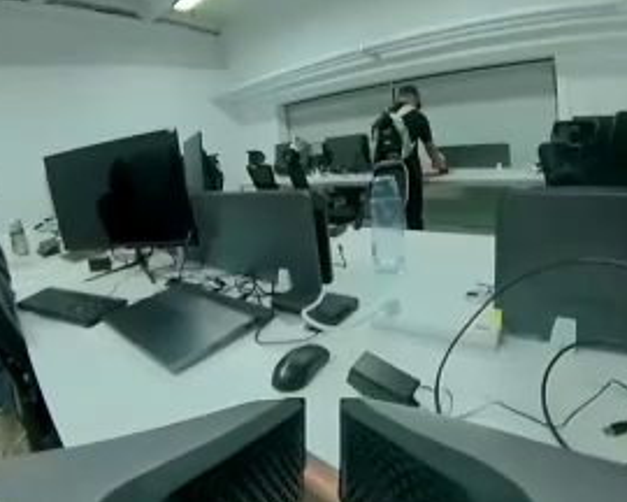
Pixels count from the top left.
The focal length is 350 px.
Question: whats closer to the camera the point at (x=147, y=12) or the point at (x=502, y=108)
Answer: The point at (x=502, y=108), I think.

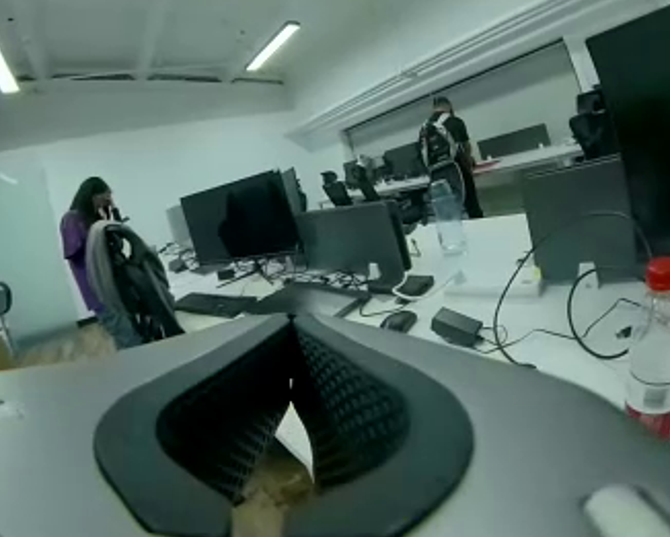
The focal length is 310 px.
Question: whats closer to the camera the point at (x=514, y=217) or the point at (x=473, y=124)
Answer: The point at (x=514, y=217), I think.

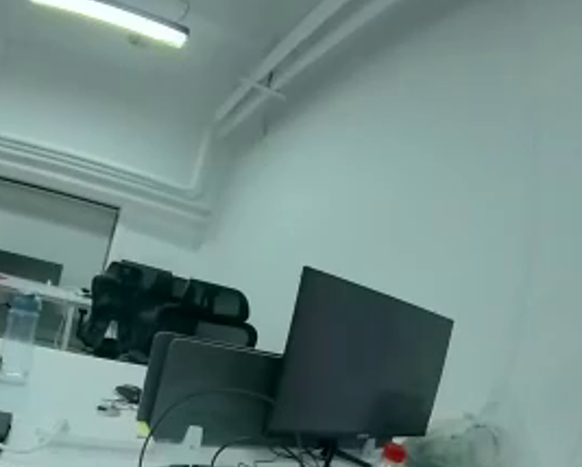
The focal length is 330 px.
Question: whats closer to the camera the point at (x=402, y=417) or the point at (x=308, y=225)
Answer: The point at (x=402, y=417), I think.

